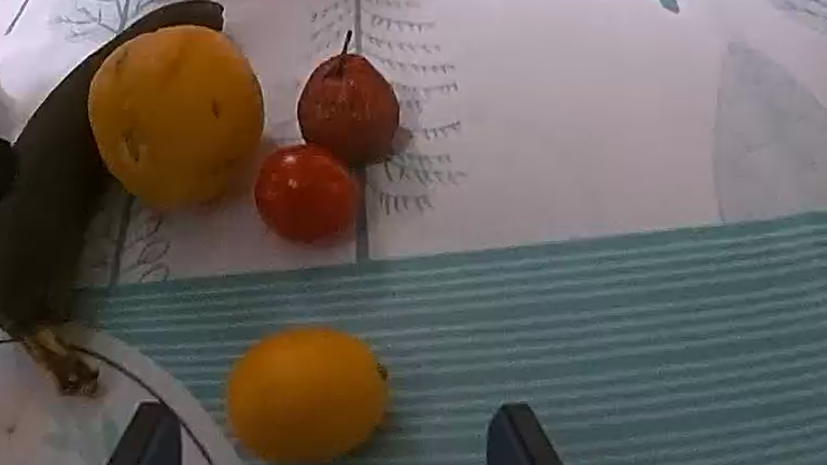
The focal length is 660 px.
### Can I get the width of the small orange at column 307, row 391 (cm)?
3.7 cm.

